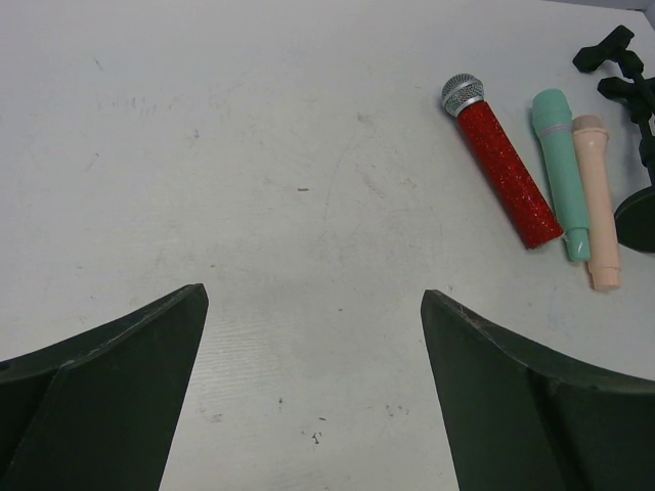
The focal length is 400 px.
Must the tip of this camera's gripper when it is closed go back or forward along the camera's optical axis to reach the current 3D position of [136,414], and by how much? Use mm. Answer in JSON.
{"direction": "back", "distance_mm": 51}

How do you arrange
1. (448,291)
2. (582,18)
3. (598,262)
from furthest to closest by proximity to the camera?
(582,18)
(598,262)
(448,291)

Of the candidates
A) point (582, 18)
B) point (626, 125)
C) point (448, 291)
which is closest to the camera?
point (448, 291)

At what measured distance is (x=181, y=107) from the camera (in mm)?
426

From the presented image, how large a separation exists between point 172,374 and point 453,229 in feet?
1.25

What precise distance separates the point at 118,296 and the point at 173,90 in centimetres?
23.1

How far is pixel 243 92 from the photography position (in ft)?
1.48

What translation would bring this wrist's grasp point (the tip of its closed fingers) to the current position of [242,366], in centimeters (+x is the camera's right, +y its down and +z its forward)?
(-6.6, 8.2, 19.1)

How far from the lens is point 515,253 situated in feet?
1.49

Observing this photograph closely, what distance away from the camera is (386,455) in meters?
0.34

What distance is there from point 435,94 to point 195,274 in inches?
15.00

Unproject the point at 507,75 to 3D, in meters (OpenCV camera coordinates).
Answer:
(0.262, -0.252, 0.575)

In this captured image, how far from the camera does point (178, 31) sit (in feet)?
1.52

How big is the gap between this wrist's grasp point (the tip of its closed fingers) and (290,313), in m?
0.22

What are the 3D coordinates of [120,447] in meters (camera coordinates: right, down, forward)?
(-0.047, 0.045, 0.091)

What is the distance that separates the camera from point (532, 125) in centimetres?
54.5

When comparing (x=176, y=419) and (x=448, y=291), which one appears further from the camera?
(x=448, y=291)

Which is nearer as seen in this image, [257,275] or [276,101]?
[257,275]

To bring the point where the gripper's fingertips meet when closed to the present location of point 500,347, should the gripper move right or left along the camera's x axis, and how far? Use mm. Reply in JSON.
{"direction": "right", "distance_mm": 44}

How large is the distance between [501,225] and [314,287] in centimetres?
23.9

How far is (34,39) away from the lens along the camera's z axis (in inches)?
16.36

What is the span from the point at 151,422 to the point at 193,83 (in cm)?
41.8

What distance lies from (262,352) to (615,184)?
516 mm

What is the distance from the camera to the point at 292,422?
1.093ft

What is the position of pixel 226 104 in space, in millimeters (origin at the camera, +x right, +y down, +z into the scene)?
(-108, -160, 440)

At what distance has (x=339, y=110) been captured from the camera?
0.47 metres

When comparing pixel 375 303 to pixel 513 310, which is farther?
pixel 513 310
